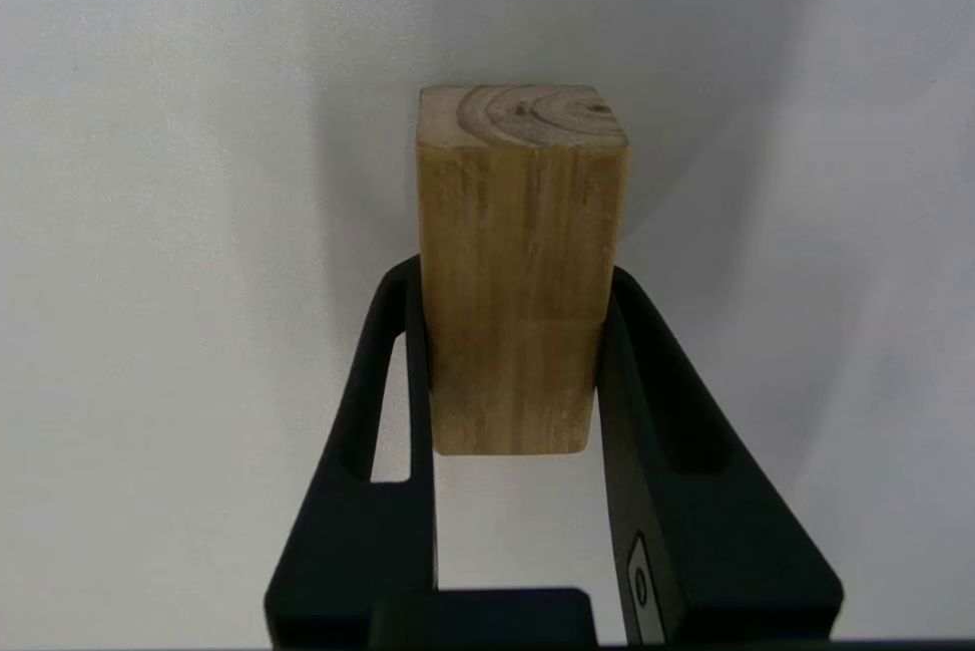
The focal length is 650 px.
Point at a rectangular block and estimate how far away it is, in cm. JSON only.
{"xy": [520, 145], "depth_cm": 8.5}
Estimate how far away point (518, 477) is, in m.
0.163
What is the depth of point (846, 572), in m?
0.179
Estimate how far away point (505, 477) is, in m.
0.163
